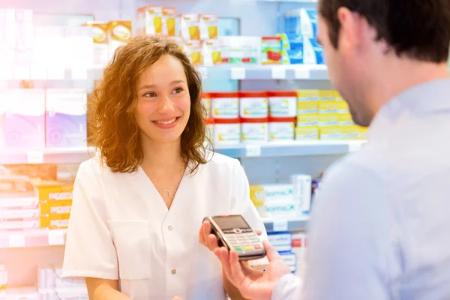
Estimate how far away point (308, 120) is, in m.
3.688
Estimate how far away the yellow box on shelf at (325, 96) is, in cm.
372.7
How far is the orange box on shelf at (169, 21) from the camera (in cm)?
339.8
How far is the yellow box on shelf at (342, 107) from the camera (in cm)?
377.0
